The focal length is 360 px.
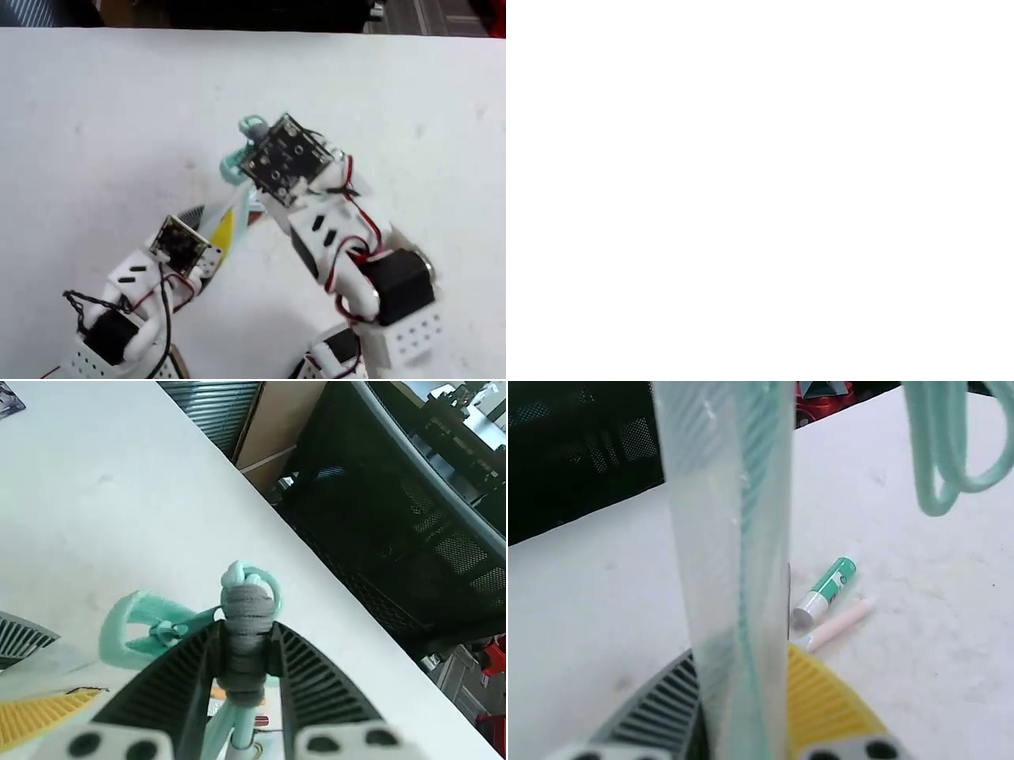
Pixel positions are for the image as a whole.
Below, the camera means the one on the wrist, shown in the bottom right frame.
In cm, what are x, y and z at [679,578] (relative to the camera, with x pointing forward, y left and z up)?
(34.7, 8.0, -0.7)

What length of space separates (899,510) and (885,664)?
0.625 feet

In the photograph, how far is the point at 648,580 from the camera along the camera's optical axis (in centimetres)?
34.9

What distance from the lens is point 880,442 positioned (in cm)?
49.8

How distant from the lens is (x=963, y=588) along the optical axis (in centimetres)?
29.1

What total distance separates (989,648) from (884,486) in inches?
8.82

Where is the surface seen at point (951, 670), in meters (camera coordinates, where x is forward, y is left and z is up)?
(0.242, -0.128, -0.067)

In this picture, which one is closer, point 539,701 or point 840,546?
point 539,701

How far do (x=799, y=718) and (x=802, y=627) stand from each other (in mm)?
171

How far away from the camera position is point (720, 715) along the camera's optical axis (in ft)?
0.400

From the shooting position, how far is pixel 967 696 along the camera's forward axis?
22.7cm

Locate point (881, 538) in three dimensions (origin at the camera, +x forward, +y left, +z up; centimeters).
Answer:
(34.9, -11.8, 3.2)

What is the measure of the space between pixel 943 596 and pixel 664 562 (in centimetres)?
25.9

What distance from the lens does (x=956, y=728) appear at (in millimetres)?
214

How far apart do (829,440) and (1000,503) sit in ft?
0.811

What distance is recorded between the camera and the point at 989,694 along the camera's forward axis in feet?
0.743

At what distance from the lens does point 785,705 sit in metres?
0.124

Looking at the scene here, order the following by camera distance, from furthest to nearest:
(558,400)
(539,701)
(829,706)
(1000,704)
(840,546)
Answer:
(558,400) > (840,546) > (539,701) > (1000,704) > (829,706)

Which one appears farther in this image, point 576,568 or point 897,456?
point 897,456

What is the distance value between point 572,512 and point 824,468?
1.374 ft

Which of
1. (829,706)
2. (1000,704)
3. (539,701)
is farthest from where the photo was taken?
(539,701)

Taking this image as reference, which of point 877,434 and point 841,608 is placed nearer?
point 841,608

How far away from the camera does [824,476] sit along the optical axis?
0.450m
